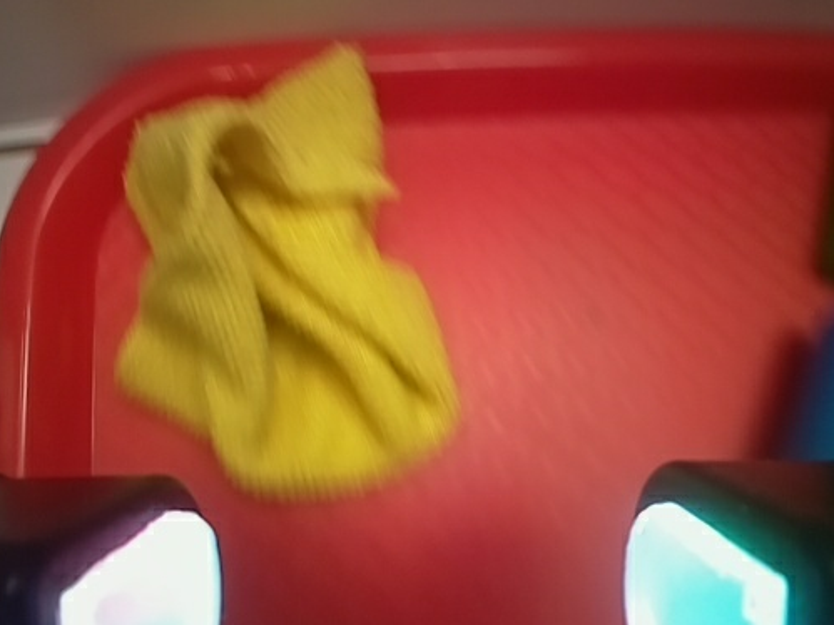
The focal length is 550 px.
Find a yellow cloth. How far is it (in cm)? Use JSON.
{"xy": [310, 381], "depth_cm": 12.5}
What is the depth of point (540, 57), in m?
0.14
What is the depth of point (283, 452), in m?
0.12
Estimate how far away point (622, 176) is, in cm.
15.2
